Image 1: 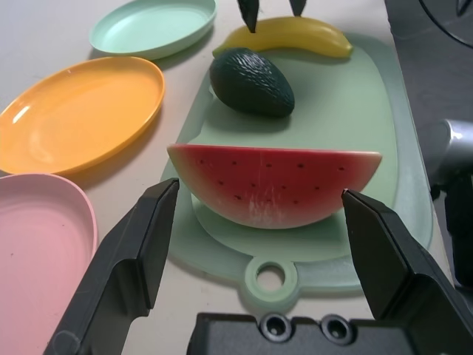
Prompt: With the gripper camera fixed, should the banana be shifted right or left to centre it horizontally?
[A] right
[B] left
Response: B

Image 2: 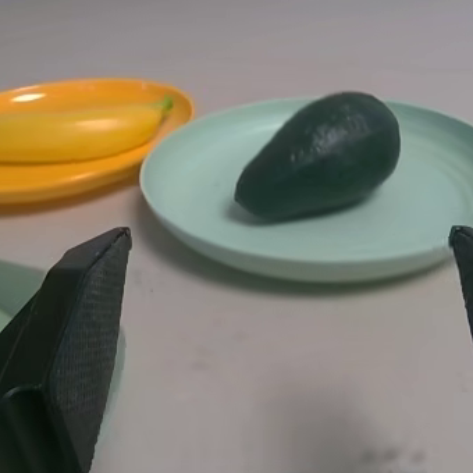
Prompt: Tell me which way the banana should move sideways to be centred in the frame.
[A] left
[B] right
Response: B

